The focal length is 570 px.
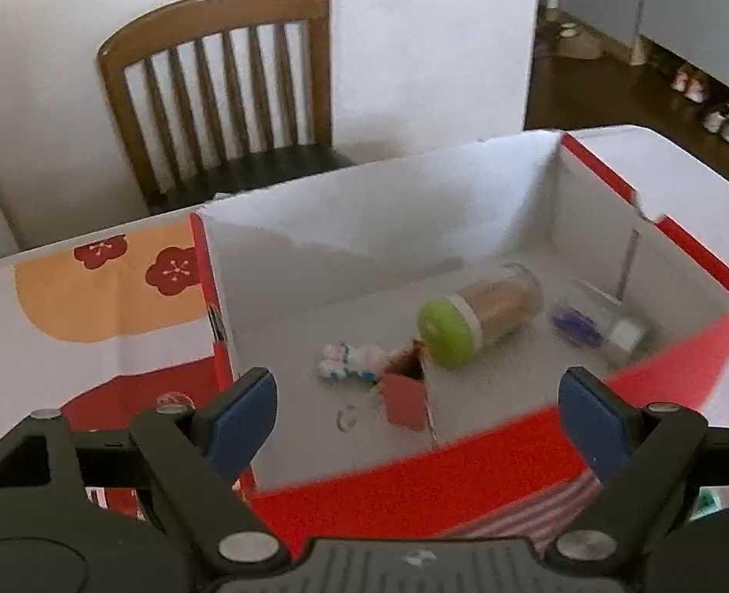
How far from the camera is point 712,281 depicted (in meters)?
0.292

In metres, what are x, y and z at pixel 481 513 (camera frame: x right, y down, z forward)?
(0.061, 0.119, 0.295)

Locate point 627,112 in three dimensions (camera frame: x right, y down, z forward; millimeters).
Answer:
(1069, -738, 2087)

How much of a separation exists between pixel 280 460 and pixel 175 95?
90.5cm

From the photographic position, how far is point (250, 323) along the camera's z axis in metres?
0.425

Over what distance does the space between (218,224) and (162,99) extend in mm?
792

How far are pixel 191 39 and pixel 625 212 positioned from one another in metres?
0.888

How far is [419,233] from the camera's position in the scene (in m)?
0.426

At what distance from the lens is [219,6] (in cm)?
93.8

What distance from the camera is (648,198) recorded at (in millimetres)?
509

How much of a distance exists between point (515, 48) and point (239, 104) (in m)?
0.669

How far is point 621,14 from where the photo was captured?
7.592ft

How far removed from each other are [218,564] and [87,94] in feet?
3.785

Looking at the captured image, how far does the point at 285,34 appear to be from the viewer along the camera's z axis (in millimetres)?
1043

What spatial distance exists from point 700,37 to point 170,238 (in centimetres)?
234.8

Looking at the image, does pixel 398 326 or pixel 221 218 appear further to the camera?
pixel 398 326

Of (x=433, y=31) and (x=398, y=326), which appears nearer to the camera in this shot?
(x=398, y=326)

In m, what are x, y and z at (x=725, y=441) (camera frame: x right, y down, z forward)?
(0.062, 0.027, 0.084)

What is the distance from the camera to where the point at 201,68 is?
1.033m

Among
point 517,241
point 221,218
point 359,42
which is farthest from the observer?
point 359,42

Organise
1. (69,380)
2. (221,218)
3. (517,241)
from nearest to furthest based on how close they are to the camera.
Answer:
(221,218) < (69,380) < (517,241)

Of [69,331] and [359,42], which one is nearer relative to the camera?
[69,331]

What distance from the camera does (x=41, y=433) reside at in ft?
0.288
